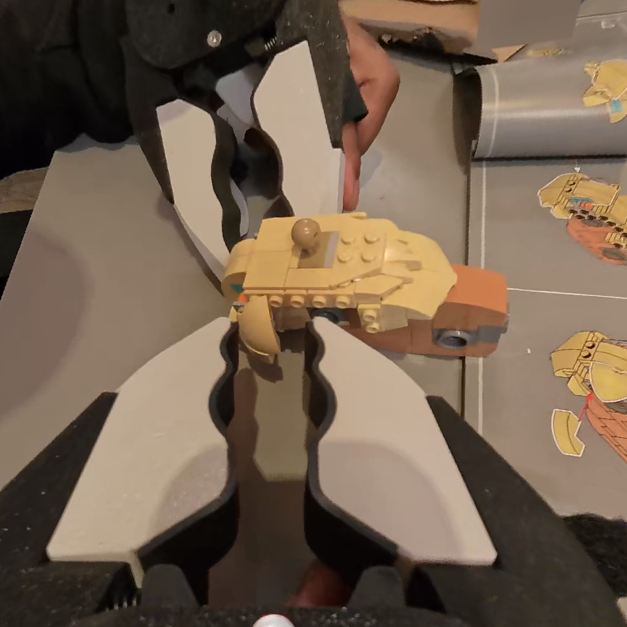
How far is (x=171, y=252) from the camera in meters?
0.237

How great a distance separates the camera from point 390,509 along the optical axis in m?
0.068

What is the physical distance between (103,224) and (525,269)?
23.6cm

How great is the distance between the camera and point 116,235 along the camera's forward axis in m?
0.249

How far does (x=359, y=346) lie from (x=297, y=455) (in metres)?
0.076

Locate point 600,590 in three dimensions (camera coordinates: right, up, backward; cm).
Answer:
(4.0, -4.0, -6.0)

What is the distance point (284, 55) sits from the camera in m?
0.172

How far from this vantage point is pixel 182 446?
7.6 centimetres

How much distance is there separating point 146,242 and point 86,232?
45mm

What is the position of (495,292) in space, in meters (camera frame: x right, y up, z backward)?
(0.062, 0.006, -0.155)

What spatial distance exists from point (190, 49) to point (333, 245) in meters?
0.104

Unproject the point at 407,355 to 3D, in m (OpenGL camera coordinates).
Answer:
(0.040, -0.020, -0.189)

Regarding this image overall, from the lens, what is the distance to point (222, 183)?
19.3cm

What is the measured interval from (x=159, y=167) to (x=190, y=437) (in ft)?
0.490

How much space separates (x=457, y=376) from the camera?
182mm

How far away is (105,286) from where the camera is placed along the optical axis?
0.227 metres

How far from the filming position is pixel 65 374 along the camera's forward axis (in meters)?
0.196
